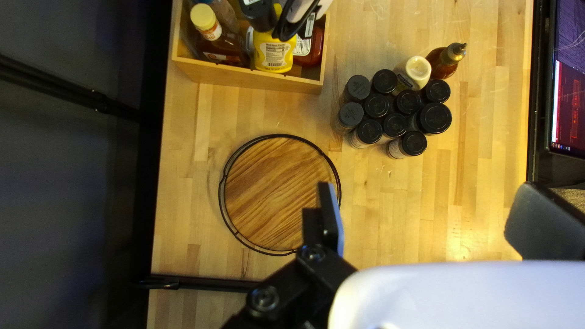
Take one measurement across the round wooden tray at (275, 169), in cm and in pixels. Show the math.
Actual span ≈ 24.5 cm
Edge pixels: (234, 234), (316, 146)
Span in the image = √((316 − 234)² + (234 − 146)²) = 120 px
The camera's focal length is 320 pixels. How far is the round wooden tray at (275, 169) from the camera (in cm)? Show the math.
Distance = focal length × actual span ÷ span in the image = 320 × 24.5 ÷ 120 = 65.3 cm
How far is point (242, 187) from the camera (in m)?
0.649
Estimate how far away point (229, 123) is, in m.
0.678
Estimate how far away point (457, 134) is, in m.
0.667
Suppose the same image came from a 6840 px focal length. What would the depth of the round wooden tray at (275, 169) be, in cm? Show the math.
Distance = focal length × actual span ÷ span in the image = 6840 × 24.5 ÷ 120 = 1396.5 cm
